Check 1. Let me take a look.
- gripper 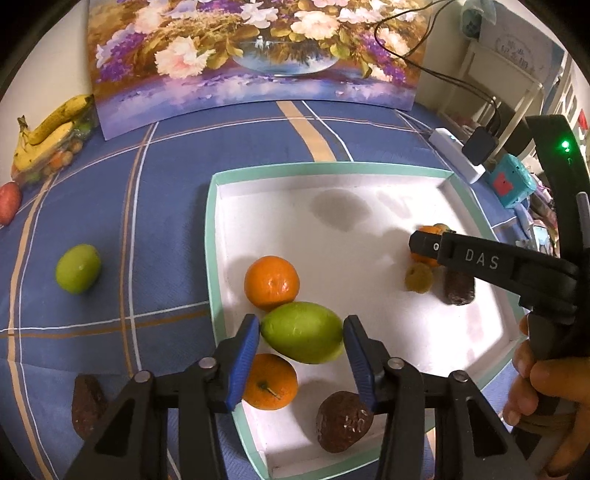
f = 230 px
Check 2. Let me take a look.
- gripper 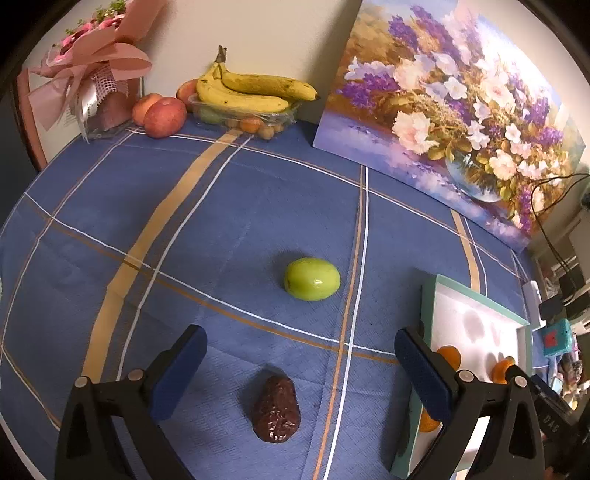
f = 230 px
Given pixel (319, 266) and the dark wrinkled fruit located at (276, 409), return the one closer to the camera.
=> the dark wrinkled fruit located at (276, 409)
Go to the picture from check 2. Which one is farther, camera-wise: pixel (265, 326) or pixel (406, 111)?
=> pixel (406, 111)
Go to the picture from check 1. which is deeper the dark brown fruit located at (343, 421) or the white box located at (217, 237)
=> the white box
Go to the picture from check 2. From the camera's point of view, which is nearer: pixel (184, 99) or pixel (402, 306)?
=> pixel (402, 306)
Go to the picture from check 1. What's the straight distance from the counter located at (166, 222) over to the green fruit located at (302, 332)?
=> 153 millimetres
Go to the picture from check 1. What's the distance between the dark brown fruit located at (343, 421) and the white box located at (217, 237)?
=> 151 millimetres
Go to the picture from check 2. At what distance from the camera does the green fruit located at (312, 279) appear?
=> 189 millimetres
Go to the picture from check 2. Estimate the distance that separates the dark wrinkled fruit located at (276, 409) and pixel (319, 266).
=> 121 millimetres
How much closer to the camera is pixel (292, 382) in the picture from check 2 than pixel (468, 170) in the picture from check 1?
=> 120 millimetres
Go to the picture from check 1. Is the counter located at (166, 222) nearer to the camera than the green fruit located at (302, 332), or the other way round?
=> the green fruit
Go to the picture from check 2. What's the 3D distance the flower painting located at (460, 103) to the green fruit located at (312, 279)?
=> 368 millimetres
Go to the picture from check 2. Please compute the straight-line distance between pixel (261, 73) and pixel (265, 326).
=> 430 millimetres
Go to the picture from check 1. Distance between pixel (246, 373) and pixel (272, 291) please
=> 54 millimetres
